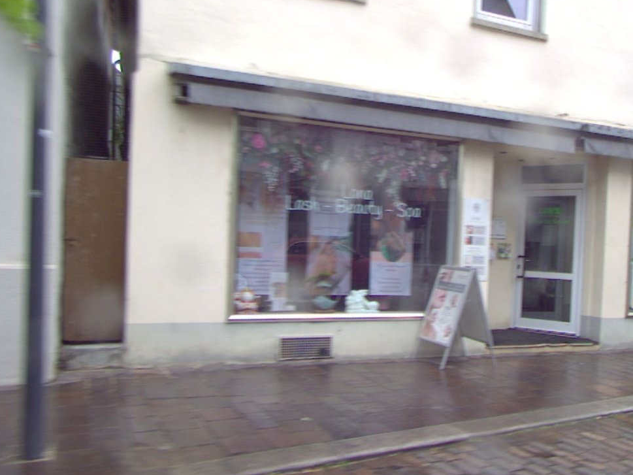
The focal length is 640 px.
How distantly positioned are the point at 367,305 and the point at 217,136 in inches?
99.1

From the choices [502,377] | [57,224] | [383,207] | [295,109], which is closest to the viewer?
[57,224]

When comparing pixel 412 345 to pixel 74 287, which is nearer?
pixel 74 287

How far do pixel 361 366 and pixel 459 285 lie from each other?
1.46m

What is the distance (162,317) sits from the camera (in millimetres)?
6759

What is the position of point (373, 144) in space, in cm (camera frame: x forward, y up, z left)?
(777, 107, -70)

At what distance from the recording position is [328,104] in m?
7.12

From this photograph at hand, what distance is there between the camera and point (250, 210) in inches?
306

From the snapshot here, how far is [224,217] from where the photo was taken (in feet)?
22.8

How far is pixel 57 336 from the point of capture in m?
6.47

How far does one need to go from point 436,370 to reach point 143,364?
337 cm

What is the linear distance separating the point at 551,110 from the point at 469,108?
140cm

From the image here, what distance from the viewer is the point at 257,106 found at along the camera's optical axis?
23.4ft

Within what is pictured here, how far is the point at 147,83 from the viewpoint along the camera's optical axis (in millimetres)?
6673

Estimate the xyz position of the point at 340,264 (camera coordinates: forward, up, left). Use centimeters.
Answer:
(813, -33, -31)

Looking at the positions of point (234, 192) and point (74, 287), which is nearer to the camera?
point (74, 287)

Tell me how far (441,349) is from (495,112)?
288 cm

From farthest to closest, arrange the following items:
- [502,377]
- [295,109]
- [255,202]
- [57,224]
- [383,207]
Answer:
1. [502,377]
2. [383,207]
3. [255,202]
4. [295,109]
5. [57,224]

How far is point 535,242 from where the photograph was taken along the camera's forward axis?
1583 cm

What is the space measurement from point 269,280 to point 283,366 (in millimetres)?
957

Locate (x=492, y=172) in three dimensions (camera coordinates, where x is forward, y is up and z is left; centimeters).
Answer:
(964, 95, -267)

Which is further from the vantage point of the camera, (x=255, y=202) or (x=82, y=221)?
(x=255, y=202)

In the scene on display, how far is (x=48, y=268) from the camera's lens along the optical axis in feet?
20.1
